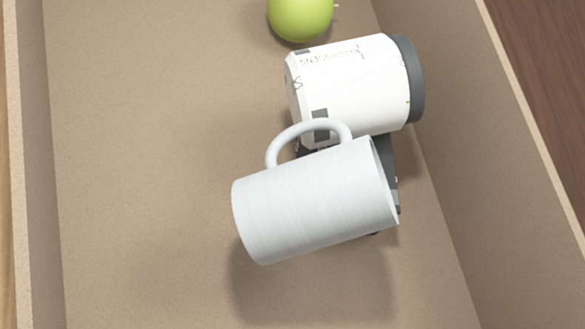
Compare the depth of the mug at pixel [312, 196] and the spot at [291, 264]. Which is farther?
The spot at [291, 264]
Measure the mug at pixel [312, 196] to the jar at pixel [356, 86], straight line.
11.7 centimeters
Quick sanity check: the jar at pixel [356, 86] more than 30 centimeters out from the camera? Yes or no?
Yes
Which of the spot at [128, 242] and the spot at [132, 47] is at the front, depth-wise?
The spot at [128, 242]
